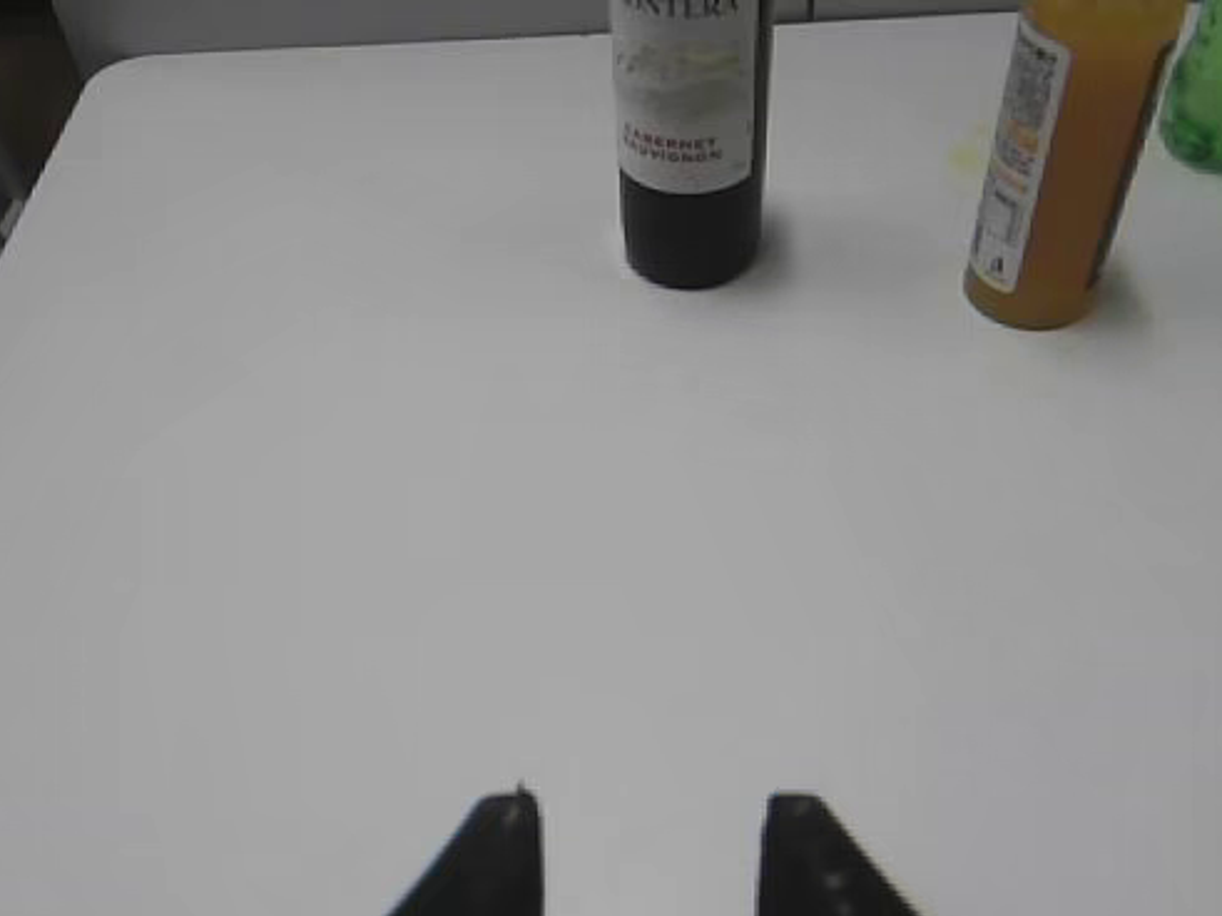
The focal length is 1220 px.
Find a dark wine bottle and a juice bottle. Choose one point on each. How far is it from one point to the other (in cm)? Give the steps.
Dark wine bottle: pixel (688, 56), depth ≈ 43.4 cm
Juice bottle: pixel (1086, 56), depth ≈ 40.8 cm
Difference across the image ≈ 13.1 cm
Depth difference = 43.4 - 40.8 = 2.6 cm
Total distance = sqrt(difference across the image^2 + depth difference^2) = sqrt(13.1^2 + 2.6^2) = 13.4 cm
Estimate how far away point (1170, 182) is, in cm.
54.7
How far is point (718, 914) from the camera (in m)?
0.35
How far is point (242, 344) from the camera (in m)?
0.53
